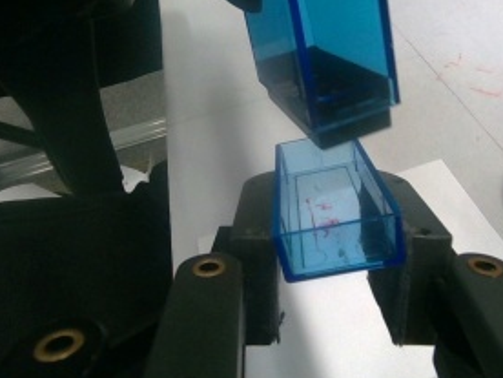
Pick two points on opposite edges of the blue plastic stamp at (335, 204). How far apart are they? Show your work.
Real size ≈ 2.4 cm
Endpoints: (274, 214), (390, 196)
Size in the image = √((390 - 274)² + (214 - 196)²) = 117 px
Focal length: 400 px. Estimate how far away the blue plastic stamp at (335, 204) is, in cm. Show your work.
Depth = focal length · real size / size in the image = 400 · 2.4 / 117 = 8.2 cm
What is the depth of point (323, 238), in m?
0.08
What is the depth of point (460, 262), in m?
0.07
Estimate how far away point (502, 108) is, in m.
0.25
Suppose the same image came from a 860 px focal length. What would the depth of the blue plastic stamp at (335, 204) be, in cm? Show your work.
Depth = focal length · real size / size in the image = 860 · 2.4 / 117 = 17.6 cm
